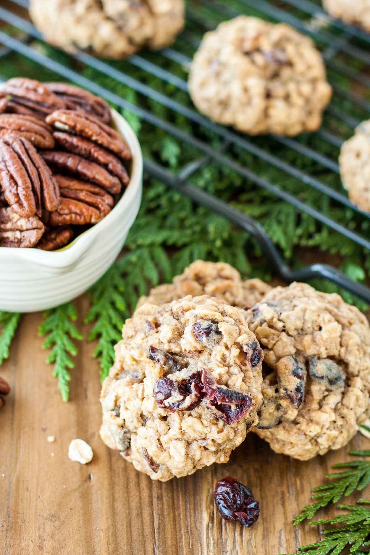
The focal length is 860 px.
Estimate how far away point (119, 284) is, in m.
0.38
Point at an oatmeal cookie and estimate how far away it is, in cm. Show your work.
Position in the image: (182, 387)
Endpoints: (143, 472), (220, 300)
Size in the image = √((220 - 143)² + (472 - 300)²) = 188 px
Real size ≈ 6.3 cm
Depth = focal length · real size / size in the image = 860 · 6.3 / 188 = 28.8 cm
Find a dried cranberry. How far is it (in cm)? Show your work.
Position in the image: (224, 401)
Endpoints: (202, 380), (243, 416)
Size in the image = √((243 - 202)² + (416 - 380)²) = 55 px
Real size ≈ 1.8 cm
Depth = focal length · real size / size in the image = 860 · 1.8 / 55 = 28.1 cm
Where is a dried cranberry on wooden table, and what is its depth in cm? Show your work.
Position in the image: (236, 501)
Endpoints: (218, 481), (254, 523)
Size in the image = √((254 - 218)² + (523 - 481)²) = 55 px
Real size ≈ 2.0 cm
Depth = focal length · real size / size in the image = 860 · 2.0 / 55 = 31.3 cm
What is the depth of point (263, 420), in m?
0.30
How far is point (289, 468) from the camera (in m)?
0.33
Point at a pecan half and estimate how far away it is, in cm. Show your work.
Position in the image: (90, 130)
Endpoints: (53, 113), (130, 151)
Size in the image = √((130 - 53)² + (151 - 113)²) = 86 px
Real size ≈ 3.3 cm
Depth = focal length · real size / size in the image = 860 · 3.3 / 86 = 33.0 cm
